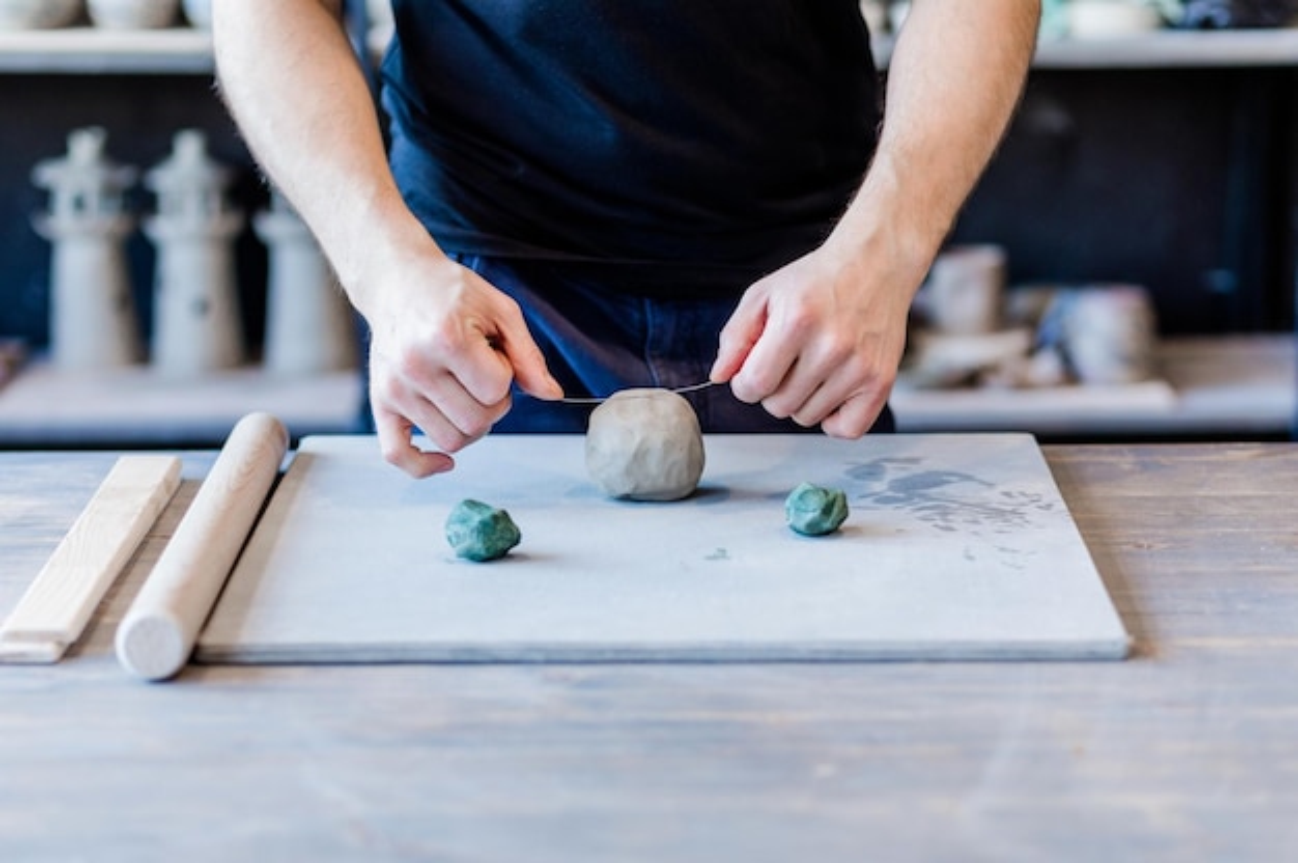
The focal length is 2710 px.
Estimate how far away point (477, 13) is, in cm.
191.9
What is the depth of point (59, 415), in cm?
290.3
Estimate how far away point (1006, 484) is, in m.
1.751
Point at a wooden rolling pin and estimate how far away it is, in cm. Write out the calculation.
Position in the image: (202, 550)
Opposite edges: (137, 673), (272, 418)
Span in the image = sqrt((272 - 137)**2 + (673 - 418)**2) = 289 px
Physical span ~ 16.9 cm
Distance = focal length * physical span / span in the image = 2710 * 16.9 / 289 = 158.5 cm
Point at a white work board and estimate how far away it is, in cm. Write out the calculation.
Position in the image: (676, 559)
Opposite edges: (237, 567), (1083, 559)
Span in the image = sqrt((1083 - 237)**2 + (567 - 559)**2) = 846 px
Physical span ~ 50.3 cm
Distance = focal length * physical span / span in the image = 2710 * 50.3 / 846 = 161.1 cm
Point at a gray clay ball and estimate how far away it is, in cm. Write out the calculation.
Position in the image: (645, 444)
Opposite edges: (589, 426), (701, 465)
Span in the image = sqrt((701 - 589)**2 + (465 - 426)**2) = 119 px
Physical span ~ 7.5 cm
Distance = focal length * physical span / span in the image = 2710 * 7.5 / 119 = 170.8 cm
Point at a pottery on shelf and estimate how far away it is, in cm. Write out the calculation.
Position in the image: (193, 262)
Opposite edges: (189, 129), (198, 374)
Span in the image = sqrt((198 - 189)**2 + (374 - 129)**2) = 245 px
Physical span ~ 26.9 cm
Distance = focal length * physical span / span in the image = 2710 * 26.9 / 245 = 297.5 cm
